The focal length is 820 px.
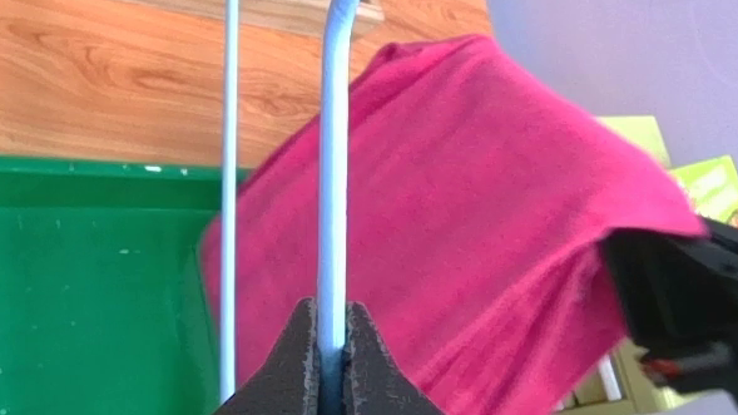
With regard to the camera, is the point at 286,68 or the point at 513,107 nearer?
the point at 513,107

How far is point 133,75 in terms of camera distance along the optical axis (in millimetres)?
652

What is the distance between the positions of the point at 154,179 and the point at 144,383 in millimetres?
144

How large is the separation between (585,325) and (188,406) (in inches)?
11.86

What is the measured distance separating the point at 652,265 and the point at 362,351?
316mm

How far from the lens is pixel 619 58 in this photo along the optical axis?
101.6 cm

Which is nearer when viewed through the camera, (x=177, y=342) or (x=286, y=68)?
(x=177, y=342)

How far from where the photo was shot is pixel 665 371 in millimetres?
391

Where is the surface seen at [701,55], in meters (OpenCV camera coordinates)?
(0.379, -0.173, 0.944)

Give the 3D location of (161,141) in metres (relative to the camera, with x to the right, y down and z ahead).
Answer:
(-0.168, -0.053, 0.650)

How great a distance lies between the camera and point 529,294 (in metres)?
0.42

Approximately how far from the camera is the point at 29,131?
1.872ft

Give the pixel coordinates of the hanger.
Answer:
[333,129]

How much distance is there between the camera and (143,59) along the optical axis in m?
0.66

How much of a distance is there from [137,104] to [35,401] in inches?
9.77

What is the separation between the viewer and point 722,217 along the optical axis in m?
0.77

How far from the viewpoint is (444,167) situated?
0.45 meters

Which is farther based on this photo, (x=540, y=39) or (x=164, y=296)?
(x=540, y=39)
